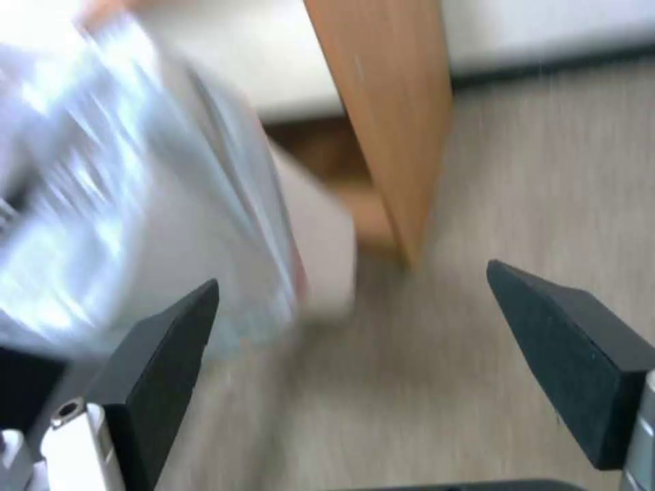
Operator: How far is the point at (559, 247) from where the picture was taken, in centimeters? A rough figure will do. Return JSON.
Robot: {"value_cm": 48}
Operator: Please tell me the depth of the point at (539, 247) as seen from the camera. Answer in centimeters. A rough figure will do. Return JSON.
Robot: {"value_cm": 49}
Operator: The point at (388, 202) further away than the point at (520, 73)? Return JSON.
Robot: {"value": false}
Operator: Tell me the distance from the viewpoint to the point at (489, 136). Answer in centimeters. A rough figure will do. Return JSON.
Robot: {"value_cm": 61}
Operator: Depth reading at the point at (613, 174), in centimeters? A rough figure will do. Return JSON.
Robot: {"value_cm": 49}
